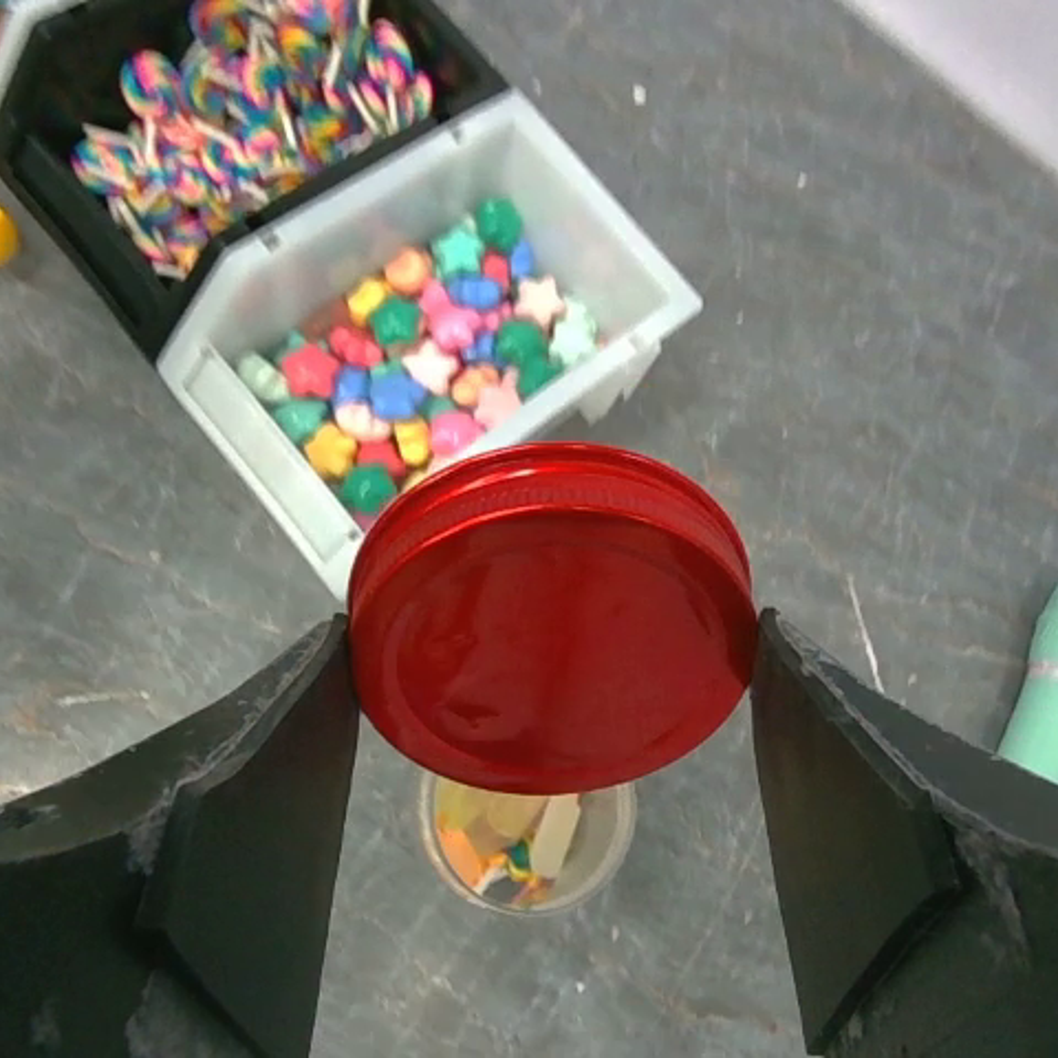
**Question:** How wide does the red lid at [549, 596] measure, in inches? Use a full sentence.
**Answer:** The true width of the red lid at [549, 596] is 2.3 in.

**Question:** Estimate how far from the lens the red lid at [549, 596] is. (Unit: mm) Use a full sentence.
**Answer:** The range from the camera to the red lid at [549, 596] is 138 mm.

